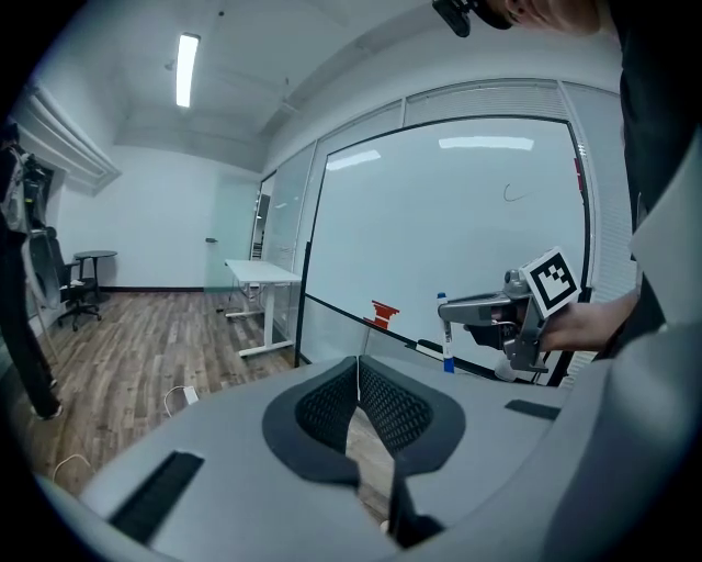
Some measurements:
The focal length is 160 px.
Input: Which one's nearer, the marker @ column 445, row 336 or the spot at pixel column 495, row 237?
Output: The marker @ column 445, row 336, I think.
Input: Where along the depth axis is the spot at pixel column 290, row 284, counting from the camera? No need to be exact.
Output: I'd say 174 centimeters.
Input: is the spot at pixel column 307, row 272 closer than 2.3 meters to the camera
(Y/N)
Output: Y
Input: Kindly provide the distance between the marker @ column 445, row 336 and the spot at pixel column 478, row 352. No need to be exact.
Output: Just about 34 centimeters.
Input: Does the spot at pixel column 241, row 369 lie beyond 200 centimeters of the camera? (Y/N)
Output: N
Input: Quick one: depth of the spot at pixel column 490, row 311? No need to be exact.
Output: Its depth is about 18 centimeters.
